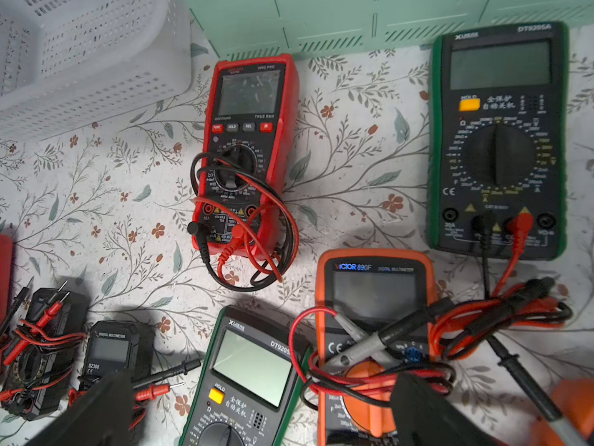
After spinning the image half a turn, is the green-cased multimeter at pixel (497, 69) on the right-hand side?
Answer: no
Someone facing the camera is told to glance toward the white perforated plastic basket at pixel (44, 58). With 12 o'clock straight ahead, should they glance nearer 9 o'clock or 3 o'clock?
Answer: 3 o'clock
